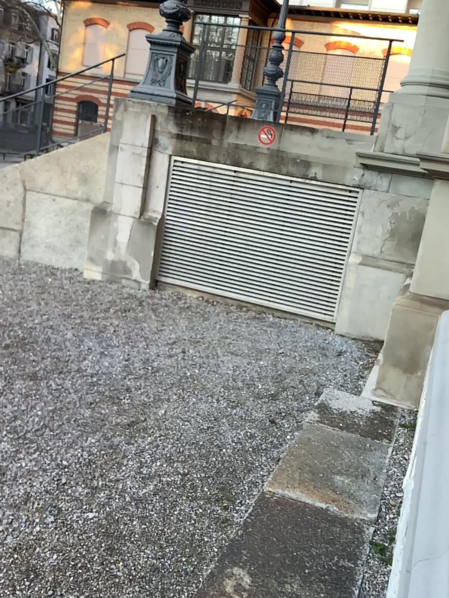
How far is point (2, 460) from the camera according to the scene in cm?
327

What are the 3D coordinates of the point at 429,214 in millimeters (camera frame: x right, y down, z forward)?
(1586, -660, 4853)

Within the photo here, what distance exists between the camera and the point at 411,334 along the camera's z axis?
488 cm

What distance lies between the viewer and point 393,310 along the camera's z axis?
16.2ft

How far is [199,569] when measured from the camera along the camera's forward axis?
8.76 ft

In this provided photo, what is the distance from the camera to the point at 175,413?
421 cm

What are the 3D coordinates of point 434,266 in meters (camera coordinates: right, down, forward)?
(1.62, -0.25, 4.84)

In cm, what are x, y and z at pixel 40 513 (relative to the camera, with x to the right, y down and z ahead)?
(-83, 96, 287)

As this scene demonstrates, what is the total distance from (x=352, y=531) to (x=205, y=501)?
2.39ft

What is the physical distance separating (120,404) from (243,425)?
83 centimetres

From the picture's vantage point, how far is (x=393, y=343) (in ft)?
16.3

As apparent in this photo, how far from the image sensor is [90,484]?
3.17 metres

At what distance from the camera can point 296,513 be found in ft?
10.4

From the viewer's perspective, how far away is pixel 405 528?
1844 millimetres
